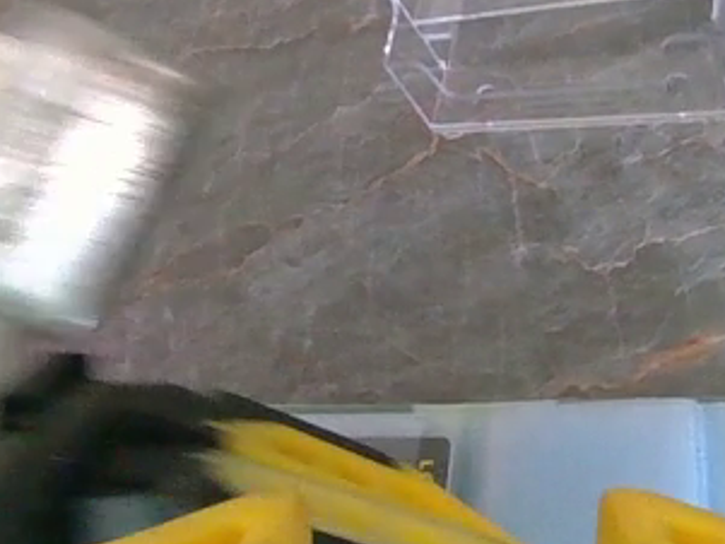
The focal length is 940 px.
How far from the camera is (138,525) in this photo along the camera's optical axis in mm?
142

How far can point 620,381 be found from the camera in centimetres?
23.2

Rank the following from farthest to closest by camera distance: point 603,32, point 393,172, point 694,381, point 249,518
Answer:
point 393,172 > point 603,32 > point 694,381 > point 249,518

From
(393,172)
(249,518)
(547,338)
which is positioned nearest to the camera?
(249,518)

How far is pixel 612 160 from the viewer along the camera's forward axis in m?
0.255

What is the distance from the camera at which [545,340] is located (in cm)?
24.8

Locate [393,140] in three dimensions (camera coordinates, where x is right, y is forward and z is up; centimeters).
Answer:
(1.1, 30.5, 4.3)

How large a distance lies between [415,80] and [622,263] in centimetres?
10.4

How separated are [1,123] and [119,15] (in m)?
0.320

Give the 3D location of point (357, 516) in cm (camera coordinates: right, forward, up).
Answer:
(0.0, 15.8, -3.9)

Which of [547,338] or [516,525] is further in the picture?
[547,338]

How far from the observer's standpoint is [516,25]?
0.957ft

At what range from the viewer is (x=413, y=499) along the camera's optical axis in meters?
0.177

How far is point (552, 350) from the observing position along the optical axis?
245 millimetres

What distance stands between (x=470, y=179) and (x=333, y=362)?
68 millimetres

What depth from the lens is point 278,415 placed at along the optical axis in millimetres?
191

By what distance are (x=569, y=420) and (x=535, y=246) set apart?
5.4 cm

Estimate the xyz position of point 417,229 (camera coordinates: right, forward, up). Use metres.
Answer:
(0.017, 0.286, 0.013)

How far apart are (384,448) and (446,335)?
35 millimetres

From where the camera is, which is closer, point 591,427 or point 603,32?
point 591,427

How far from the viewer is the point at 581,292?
246mm

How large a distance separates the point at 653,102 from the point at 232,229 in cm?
15.3

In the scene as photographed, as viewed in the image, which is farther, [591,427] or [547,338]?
[547,338]
